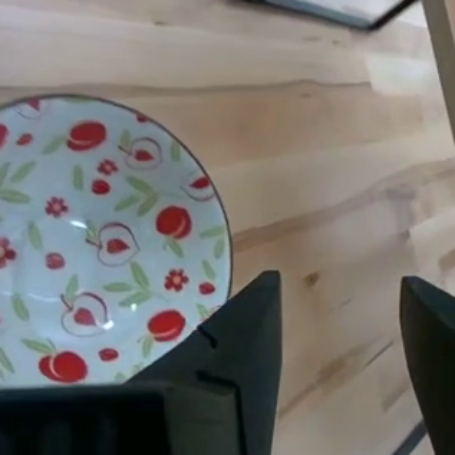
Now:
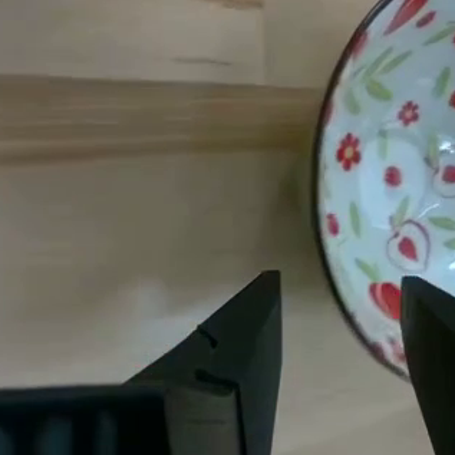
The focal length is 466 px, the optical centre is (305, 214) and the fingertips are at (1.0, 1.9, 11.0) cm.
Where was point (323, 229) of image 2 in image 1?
out of view
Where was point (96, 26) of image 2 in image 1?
out of view
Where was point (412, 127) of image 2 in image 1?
[65, 216]
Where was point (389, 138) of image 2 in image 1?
[42, 231]
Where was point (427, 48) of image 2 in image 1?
[47, 156]
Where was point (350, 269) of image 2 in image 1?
[16, 351]
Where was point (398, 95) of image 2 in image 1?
[37, 196]
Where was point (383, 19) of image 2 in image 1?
out of view
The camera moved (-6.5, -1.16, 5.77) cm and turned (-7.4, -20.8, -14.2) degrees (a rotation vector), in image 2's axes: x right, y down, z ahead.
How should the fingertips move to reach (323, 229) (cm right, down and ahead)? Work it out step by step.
Same point in image 1: out of view, so can't triangulate
Estimated depth ≈ 11.0 cm
Right of the camera = (x − centre x) × depth / focal length = (323 − 305) × 11.0 / 466 = 0.4 cm
Down from the camera = (y − centre y) × depth / focal length = (229 − 214) × 11.0 / 466 = 0.4 cm
From the fingertips = (right, down, depth) − fingertips = (0.4, 0.4, 11.0) − (1.0, 1.9, 11.0) = (-0.6, -1.5, 0.0) cm
Between the fingers? maybe
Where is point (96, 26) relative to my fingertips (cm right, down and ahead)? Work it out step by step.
Same point in image 1: out of view, so can't triangulate
Estimated depth ≈ 12.9 cm
Right of the camera = (x − centre x) × depth / focal length = (96 − 305) × 12.9 / 466 = -5.8 cm
Down from the camera = (y − centre y) × depth / focal length = (26 − 214) × 12.9 / 466 = -5.2 cm
From the fingertips = (right, down, depth) − fingertips = (-5.8, -5.2, 12.9) − (1.0, 1.9, 11.0) = (-6.8, -7.1, 1.9) cm
Between the fingers? no
